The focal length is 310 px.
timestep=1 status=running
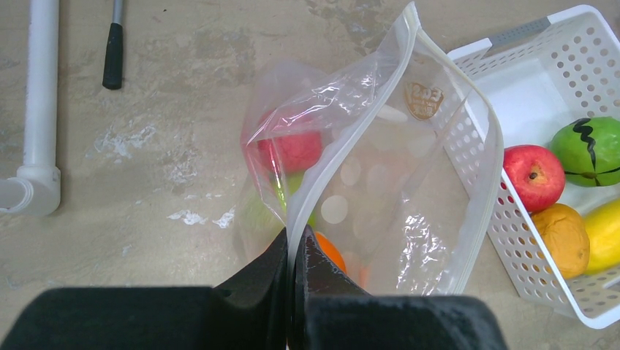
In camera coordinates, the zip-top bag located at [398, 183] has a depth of 14.8 inches.
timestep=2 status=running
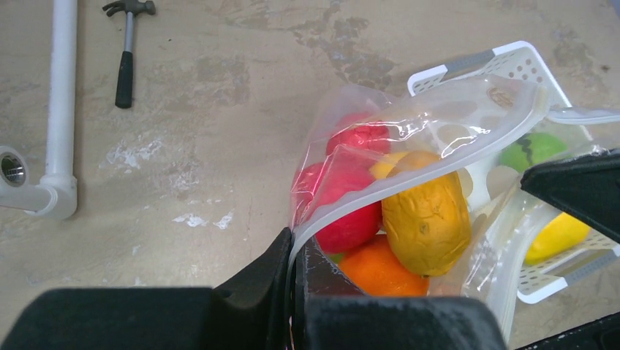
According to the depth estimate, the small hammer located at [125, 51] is 16.5 inches from the camera.
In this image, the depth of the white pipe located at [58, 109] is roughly 14.7 inches.
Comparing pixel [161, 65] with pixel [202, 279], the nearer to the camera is pixel [202, 279].
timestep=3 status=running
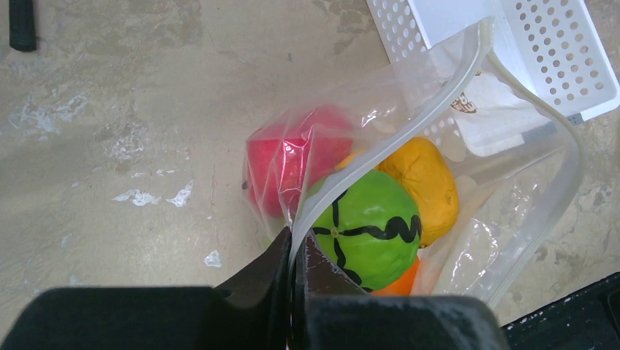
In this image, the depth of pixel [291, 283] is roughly 3.2 inches.
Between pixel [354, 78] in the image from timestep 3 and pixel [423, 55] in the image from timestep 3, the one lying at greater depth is pixel [354, 78] in the image from timestep 3.
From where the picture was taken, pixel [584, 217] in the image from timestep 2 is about 6.0 inches away.
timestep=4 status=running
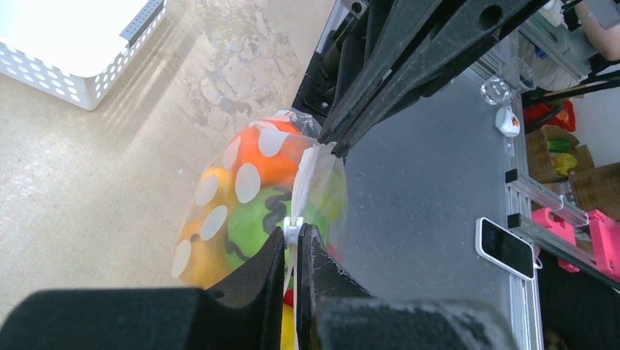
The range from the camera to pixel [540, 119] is 94.6 inches.
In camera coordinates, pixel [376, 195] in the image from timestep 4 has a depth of 20.3 inches.
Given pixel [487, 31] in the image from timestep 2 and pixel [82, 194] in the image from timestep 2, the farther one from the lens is pixel [487, 31] in the image from timestep 2.
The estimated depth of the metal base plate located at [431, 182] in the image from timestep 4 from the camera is 23.2 inches.
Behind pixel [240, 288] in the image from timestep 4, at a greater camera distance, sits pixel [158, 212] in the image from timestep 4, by 11.2 inches.
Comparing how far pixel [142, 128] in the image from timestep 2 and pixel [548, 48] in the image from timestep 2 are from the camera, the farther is pixel [548, 48] in the image from timestep 2.
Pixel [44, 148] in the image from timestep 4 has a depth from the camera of 13.0 inches.
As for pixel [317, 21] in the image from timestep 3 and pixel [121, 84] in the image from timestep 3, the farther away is pixel [317, 21] in the image from timestep 3.
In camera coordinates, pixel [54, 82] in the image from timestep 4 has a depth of 12.6 inches.
